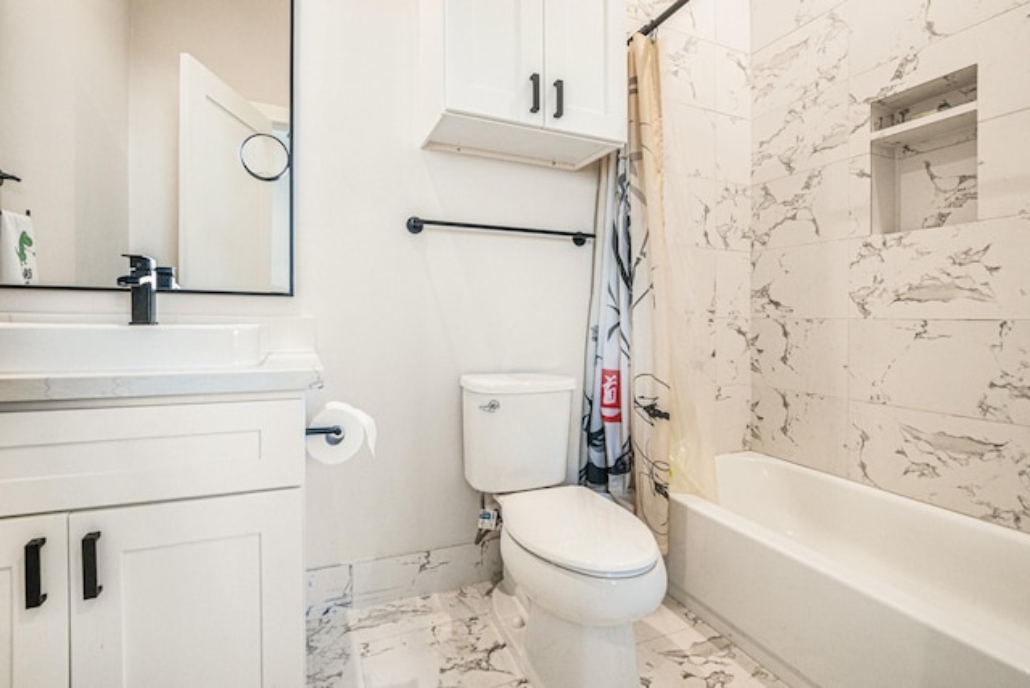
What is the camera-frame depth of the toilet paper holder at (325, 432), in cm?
121.0
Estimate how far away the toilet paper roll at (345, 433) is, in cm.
120.6
